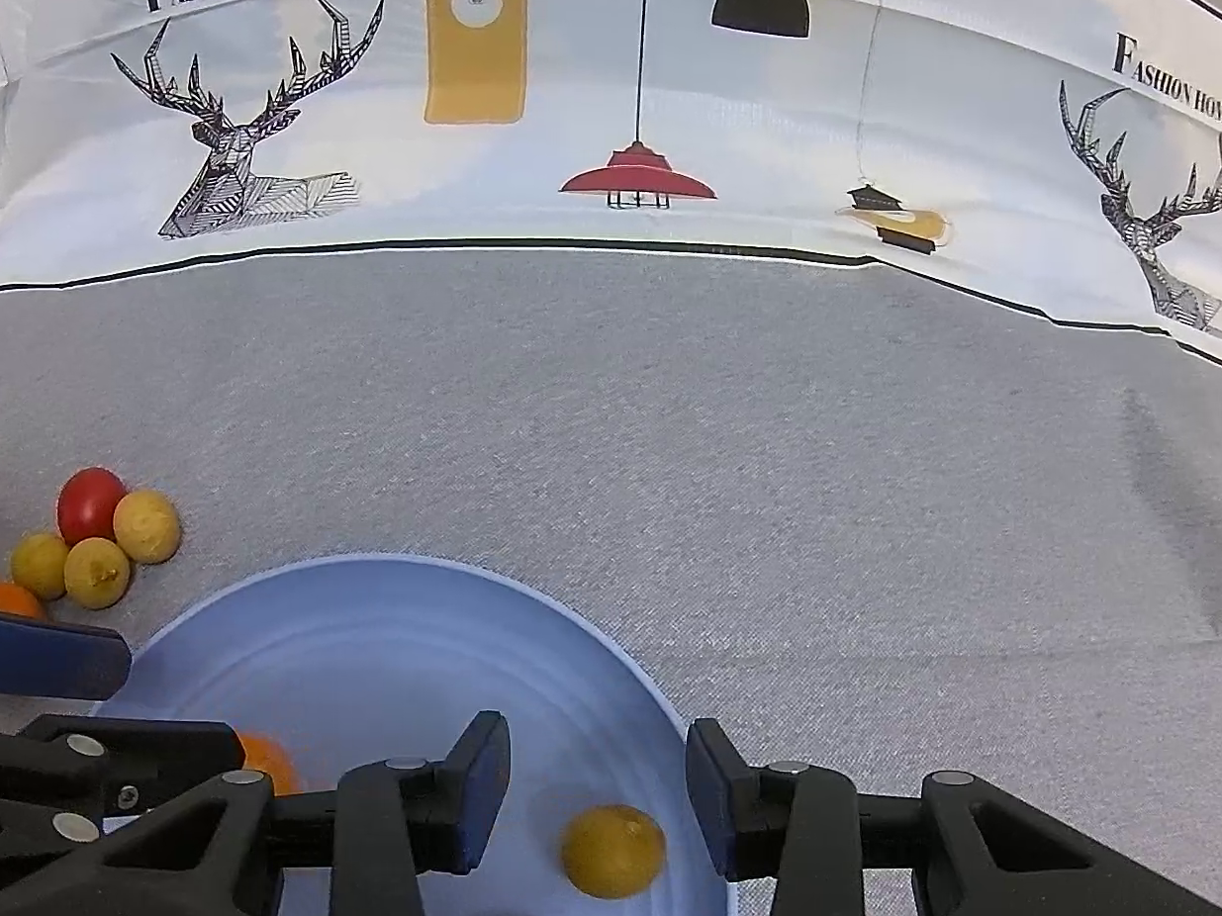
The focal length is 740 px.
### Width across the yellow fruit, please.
Around 1.2 inches

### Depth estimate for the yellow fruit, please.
Around 7.1 inches

